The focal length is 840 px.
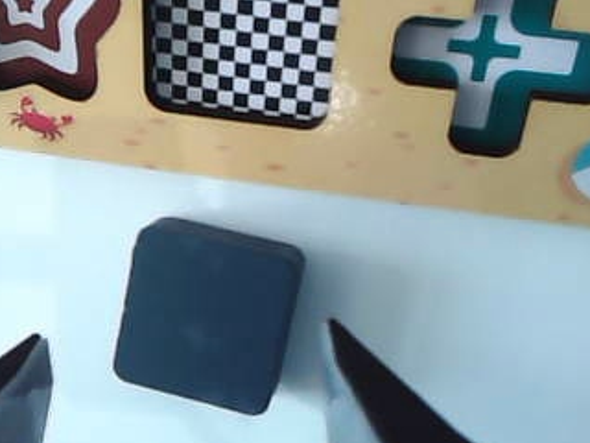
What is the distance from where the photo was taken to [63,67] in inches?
6.14

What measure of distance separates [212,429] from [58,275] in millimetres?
47

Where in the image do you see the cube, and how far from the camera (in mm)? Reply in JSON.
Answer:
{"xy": [209, 312], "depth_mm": 158}

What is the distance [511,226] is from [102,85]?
0.08m

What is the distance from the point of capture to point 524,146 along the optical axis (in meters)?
0.15

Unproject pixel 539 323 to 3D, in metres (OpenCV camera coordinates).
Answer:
(0.047, 0.020, 0.166)

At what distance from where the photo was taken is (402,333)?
169 mm

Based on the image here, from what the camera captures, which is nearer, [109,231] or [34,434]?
[34,434]

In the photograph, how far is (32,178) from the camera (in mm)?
170

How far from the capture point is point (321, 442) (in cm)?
17.8

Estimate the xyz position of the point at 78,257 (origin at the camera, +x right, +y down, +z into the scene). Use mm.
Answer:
(-46, 8, 174)

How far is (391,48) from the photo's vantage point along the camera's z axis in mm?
141

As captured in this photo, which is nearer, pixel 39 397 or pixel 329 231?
pixel 39 397

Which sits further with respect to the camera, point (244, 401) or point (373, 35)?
point (244, 401)

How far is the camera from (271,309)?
0.16 meters

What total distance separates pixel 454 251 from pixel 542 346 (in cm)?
2.6

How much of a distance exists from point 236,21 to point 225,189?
3.4 centimetres

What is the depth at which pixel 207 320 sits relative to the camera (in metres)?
0.16
